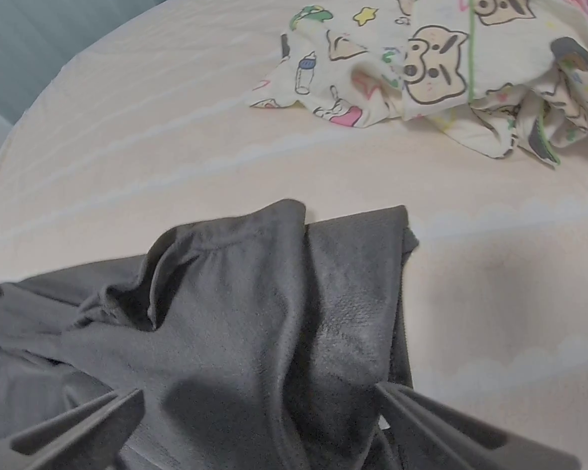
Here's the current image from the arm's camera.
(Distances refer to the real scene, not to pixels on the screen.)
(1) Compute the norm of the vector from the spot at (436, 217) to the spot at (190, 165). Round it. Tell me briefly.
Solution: Roughly 18 centimetres.
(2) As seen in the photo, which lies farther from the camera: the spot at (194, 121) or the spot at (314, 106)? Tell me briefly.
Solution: Looks like the spot at (194, 121).
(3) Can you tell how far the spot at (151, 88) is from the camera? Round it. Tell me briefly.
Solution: Its depth is about 30 centimetres.
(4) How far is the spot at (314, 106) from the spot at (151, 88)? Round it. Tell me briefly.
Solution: roughly 26 centimetres
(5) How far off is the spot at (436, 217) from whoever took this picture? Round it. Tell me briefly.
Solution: Roughly 14 centimetres.
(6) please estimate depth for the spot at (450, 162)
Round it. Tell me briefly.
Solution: The camera is 15 centimetres from the spot at (450, 162).
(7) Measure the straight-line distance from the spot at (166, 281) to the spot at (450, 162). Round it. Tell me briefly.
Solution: 18 centimetres or so.
